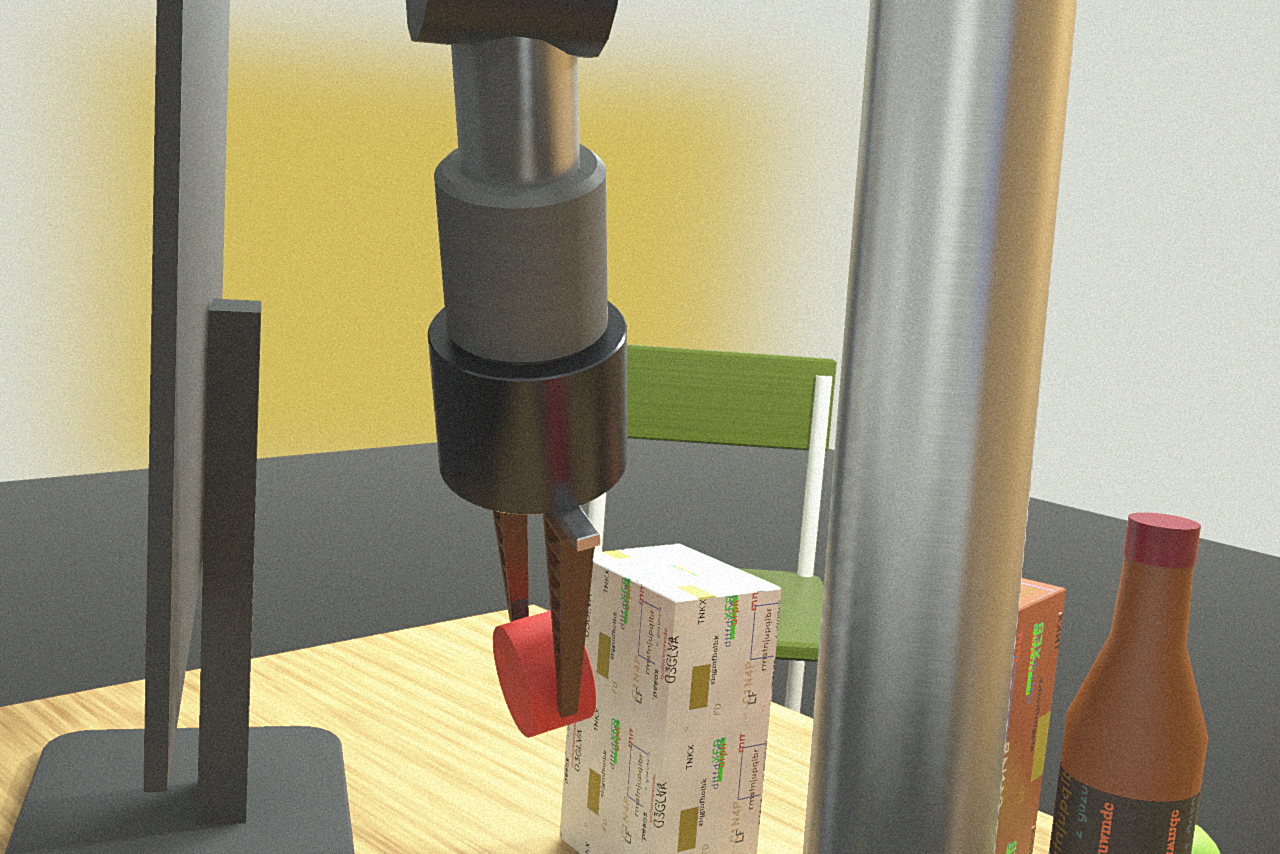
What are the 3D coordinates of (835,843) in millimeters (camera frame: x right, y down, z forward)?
(42, 91, 328)

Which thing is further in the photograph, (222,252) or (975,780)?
(222,252)

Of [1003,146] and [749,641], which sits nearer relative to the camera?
[1003,146]

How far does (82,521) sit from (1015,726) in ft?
13.610

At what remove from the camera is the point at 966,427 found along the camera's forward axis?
1.007 feet

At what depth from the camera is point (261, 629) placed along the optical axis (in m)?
3.603

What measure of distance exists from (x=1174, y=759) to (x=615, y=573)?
11.00 inches

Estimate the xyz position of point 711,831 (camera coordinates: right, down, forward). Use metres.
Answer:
(0.036, 0.205, 0.766)

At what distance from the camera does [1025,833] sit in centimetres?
76.4

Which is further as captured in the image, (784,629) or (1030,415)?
(784,629)

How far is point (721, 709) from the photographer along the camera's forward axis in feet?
2.475

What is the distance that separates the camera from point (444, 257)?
53.5 centimetres

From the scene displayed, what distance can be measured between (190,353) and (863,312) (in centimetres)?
36.2

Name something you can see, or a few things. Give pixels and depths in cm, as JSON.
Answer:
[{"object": "cap", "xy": [536, 676], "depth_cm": 63.5}]

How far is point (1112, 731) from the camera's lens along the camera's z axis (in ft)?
2.121

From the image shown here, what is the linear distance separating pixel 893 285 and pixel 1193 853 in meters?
0.535

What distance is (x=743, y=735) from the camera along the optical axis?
766 millimetres

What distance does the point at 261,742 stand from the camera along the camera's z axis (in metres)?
0.900
